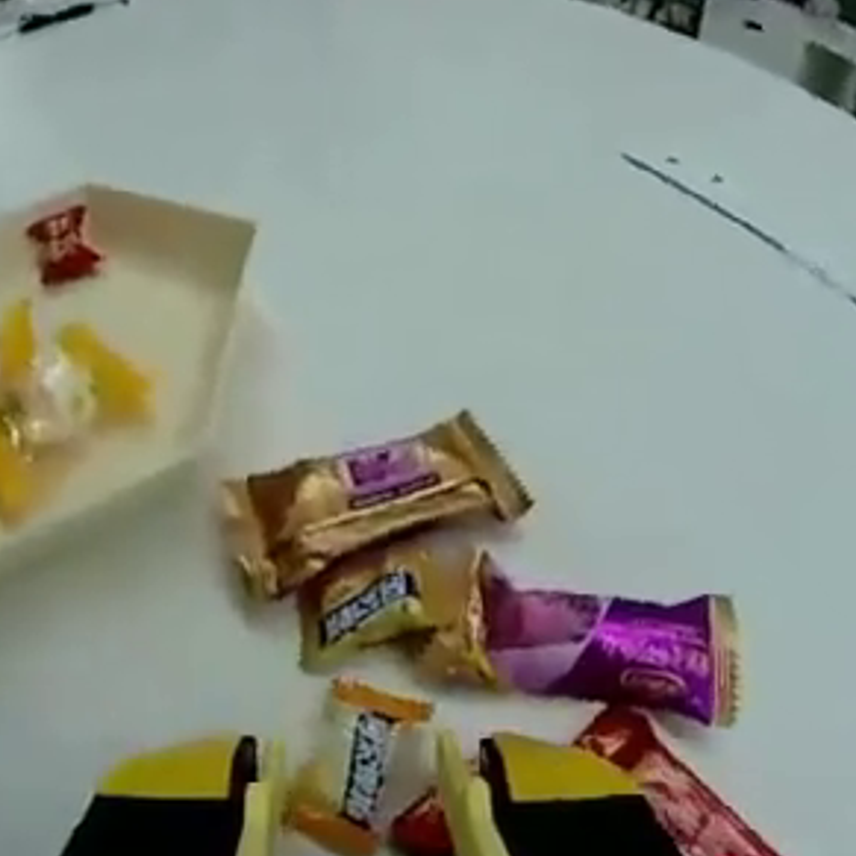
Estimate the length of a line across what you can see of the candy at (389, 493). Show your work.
Actual size ≈ 8.5 cm
Opposite edges: (230, 545), (502, 458)
Size in pixels = √((502 - 230)² + (545 - 458)²) = 286 px
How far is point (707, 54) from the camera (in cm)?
64.1
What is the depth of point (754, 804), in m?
0.130
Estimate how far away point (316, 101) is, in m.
0.409
